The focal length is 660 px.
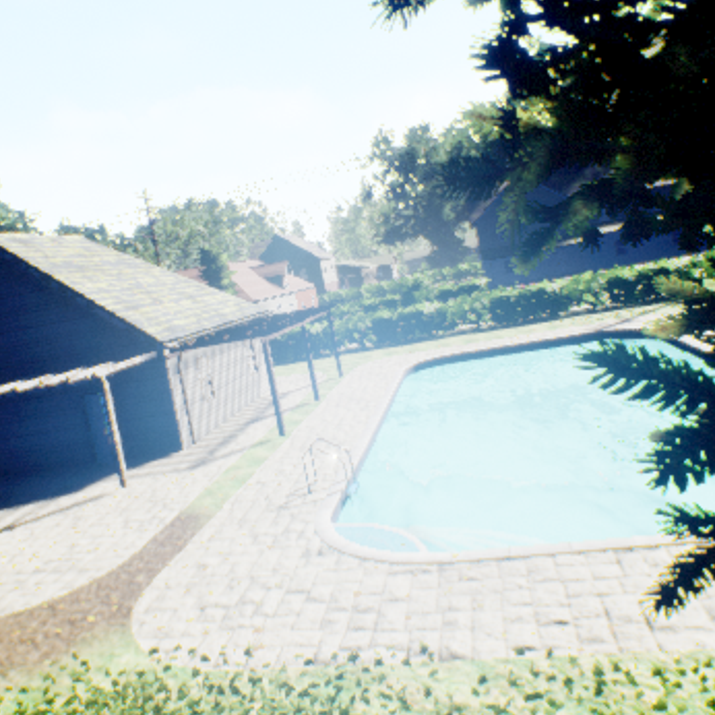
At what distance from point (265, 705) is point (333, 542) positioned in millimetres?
4040

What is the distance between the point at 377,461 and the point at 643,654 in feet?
38.2

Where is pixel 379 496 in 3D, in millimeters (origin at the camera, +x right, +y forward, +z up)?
(512, 18216, -3681)

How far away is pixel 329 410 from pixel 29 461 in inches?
396

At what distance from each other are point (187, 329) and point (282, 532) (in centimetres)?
1094

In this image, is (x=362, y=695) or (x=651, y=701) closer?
(x=651, y=701)

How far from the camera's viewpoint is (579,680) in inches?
281

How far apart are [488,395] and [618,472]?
10.5 m

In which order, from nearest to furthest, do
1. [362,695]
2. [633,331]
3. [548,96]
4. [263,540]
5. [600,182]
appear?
[548,96] → [600,182] → [362,695] → [263,540] → [633,331]

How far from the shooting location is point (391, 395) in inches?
918

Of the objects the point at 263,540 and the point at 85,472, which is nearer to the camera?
the point at 263,540

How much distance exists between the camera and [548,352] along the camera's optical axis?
29038mm

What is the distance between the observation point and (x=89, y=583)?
1156 cm

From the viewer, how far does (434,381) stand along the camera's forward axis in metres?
29.6

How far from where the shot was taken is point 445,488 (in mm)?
20514

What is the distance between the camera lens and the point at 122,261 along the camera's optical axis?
25.1 meters

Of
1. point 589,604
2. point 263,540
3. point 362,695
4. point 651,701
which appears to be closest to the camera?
point 651,701

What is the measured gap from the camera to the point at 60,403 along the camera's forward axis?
20.9m

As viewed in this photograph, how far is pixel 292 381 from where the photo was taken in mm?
30560

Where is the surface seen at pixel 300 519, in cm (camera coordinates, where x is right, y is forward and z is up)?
(-113, 1287, -305)

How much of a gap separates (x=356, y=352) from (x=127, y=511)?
22.5 m

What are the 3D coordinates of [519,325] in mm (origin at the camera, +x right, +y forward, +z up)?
(8349, 35292, 1789)

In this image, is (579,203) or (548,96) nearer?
(548,96)
